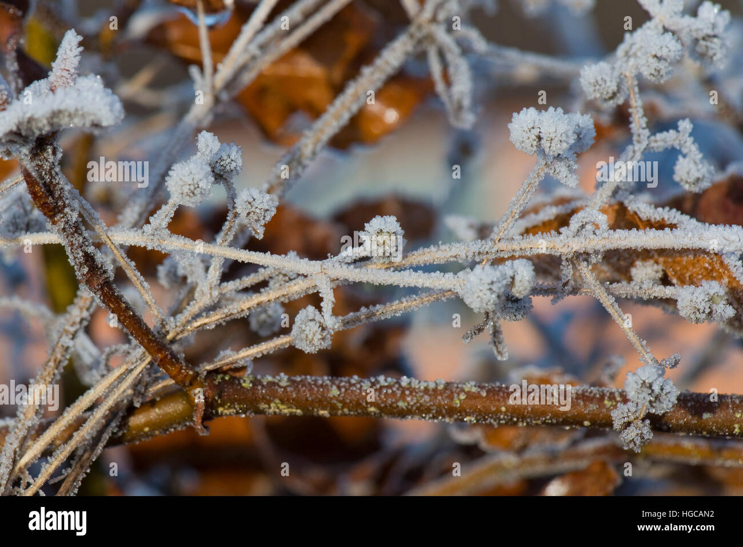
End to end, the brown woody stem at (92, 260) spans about 4 cm.
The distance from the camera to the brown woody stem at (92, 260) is 13 cm.
